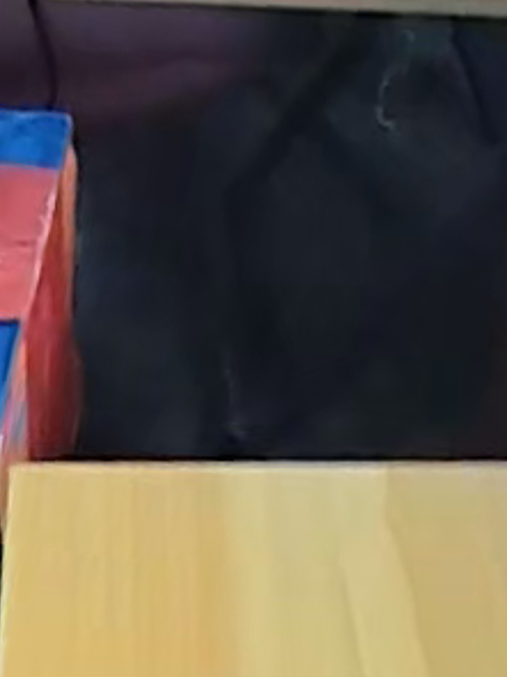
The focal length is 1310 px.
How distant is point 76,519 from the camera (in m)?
0.39

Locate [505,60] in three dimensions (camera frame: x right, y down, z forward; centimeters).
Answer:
(15.7, -17.3, 82.1)

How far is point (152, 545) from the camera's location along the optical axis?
15.36 inches

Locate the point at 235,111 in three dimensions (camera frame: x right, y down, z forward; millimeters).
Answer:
(-19, -231, 1330)

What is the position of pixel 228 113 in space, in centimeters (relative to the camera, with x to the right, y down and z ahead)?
(-2.6, -22.8, 132.7)

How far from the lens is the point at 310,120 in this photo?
1.34m

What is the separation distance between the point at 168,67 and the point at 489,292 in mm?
277

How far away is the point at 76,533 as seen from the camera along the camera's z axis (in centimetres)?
39.1

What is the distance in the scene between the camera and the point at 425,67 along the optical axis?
1256mm

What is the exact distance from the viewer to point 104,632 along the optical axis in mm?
395

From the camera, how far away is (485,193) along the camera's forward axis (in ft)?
3.00

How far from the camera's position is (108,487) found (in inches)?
15.23

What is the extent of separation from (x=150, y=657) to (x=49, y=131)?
10.43 inches

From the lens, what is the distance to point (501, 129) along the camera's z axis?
87.4cm

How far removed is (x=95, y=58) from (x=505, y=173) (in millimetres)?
289
